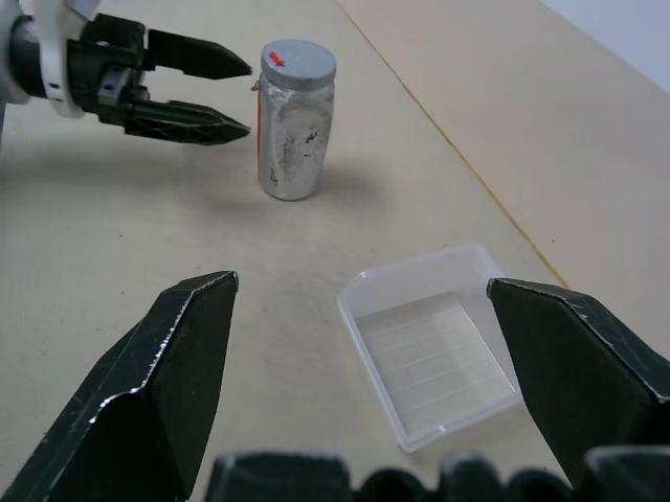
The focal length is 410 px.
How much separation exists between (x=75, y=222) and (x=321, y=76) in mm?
194

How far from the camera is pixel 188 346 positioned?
0.234ft

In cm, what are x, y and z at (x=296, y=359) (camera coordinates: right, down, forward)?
(-2.0, 6.5, 24.6)

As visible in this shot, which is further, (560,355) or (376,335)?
(376,335)

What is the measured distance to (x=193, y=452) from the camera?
7.2cm

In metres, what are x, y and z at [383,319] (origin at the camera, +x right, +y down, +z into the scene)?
(0.035, 0.045, 0.273)

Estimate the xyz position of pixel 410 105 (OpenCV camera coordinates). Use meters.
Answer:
(0.087, -0.156, 0.441)

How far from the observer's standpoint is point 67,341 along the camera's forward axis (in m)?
0.233

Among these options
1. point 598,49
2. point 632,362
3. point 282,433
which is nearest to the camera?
point 632,362

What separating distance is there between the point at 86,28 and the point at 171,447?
0.280 metres

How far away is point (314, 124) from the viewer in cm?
28.1

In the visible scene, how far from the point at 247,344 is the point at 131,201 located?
0.143 metres

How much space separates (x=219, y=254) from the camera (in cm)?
28.5

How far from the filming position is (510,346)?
0.093 meters

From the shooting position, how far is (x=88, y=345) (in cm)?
23.4

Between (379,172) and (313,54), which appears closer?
(313,54)

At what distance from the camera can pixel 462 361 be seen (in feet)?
0.864

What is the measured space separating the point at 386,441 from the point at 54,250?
23.9cm

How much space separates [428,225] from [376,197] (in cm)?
4.9

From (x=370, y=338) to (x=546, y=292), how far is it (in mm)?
189

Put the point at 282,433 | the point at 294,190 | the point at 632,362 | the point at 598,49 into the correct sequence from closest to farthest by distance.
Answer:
the point at 632,362 < the point at 282,433 < the point at 294,190 < the point at 598,49

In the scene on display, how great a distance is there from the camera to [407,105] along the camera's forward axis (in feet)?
1.446

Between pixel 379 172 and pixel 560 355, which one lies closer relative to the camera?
pixel 560 355
